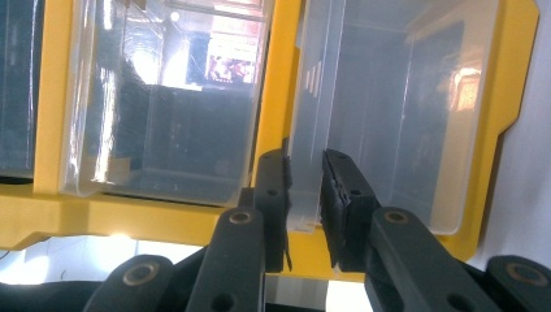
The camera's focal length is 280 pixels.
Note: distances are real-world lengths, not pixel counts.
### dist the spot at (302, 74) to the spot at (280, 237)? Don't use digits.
six centimetres

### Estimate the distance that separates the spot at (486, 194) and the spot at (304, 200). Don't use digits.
ten centimetres

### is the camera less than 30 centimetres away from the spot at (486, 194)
yes

